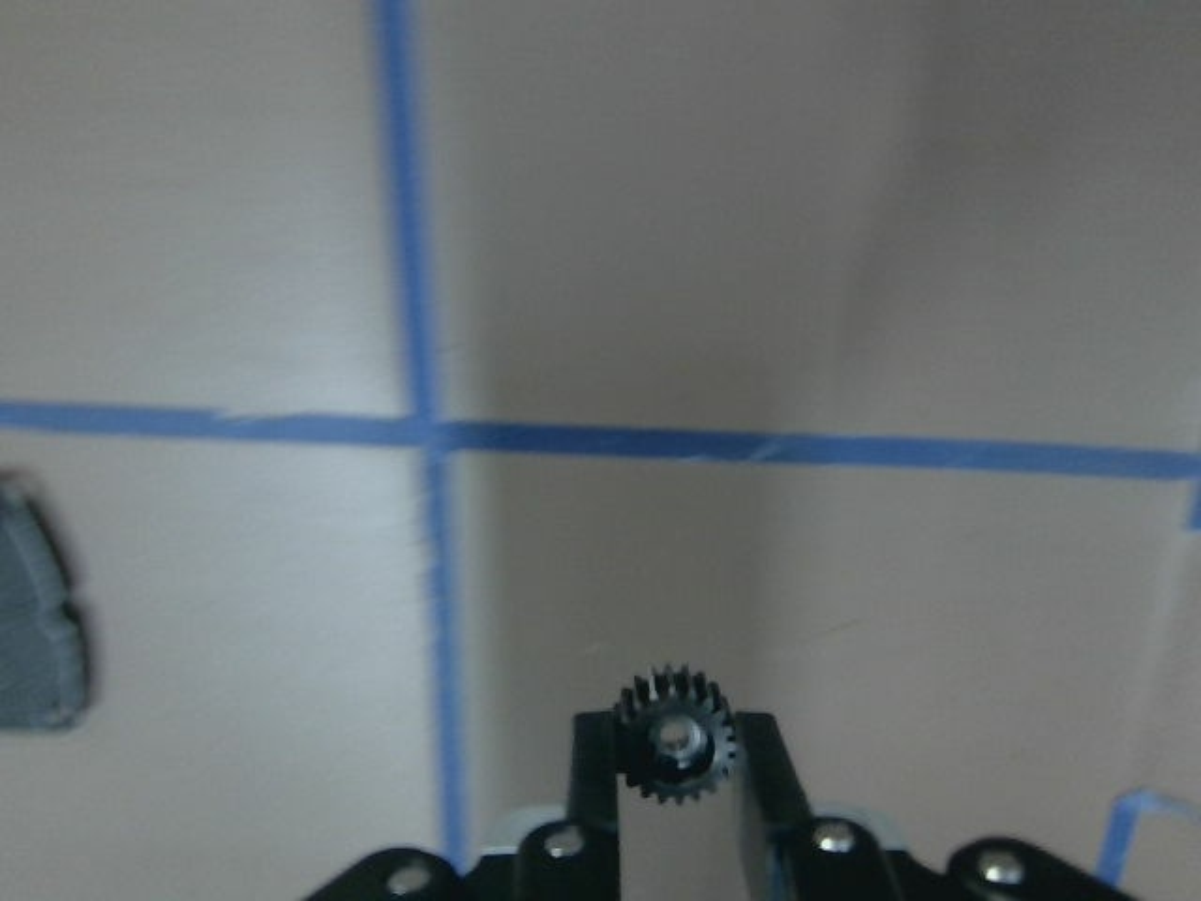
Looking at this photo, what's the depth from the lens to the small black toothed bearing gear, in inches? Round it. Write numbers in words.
Six inches
